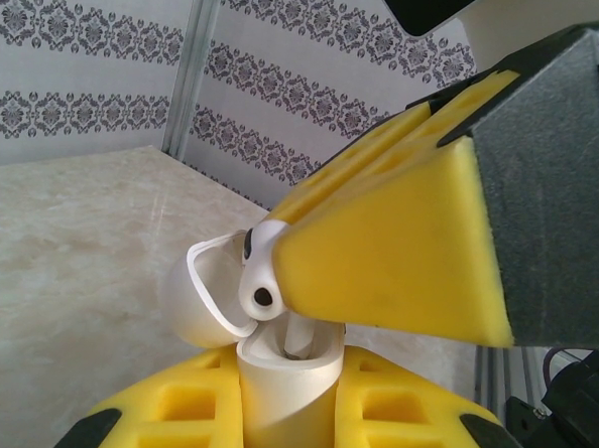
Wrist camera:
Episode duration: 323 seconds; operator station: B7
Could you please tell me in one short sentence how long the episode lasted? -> The episode lasted 323 seconds.
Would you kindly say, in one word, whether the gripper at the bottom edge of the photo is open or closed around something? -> Closed
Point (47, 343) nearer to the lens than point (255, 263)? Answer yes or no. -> no
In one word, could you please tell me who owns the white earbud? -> Unknown
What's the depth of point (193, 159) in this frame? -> 88.3 centimetres
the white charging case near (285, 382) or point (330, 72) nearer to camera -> the white charging case near (285, 382)
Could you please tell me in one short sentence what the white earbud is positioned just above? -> The white earbud is just above the base of the white case.
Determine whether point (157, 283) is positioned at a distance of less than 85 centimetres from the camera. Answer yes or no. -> yes
